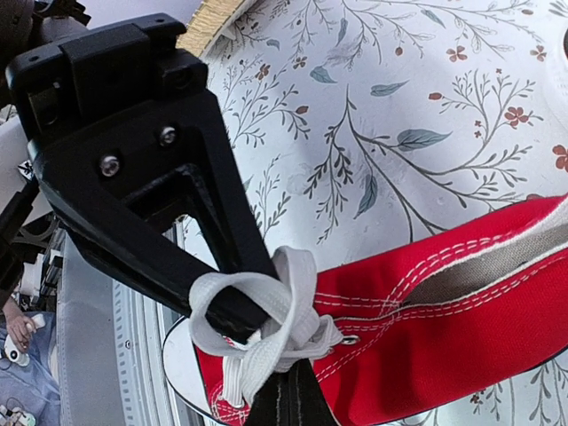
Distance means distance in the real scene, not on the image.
The distance separating the point at 447,341 and the point at 361,18 is roughly 23.7 centimeters.
Taking the point at 213,381 as the reference, the point at 361,18 is farther away by 6.3 centimeters.
From where the picture was taken, the point at 447,341 is about 8.8 centimeters away.
Going straight from the point at 232,404 to the point at 45,337 covers 87.2 centimeters.
In the comparison between the point at 45,337 and the point at 469,197, the closer to the camera is the point at 469,197.
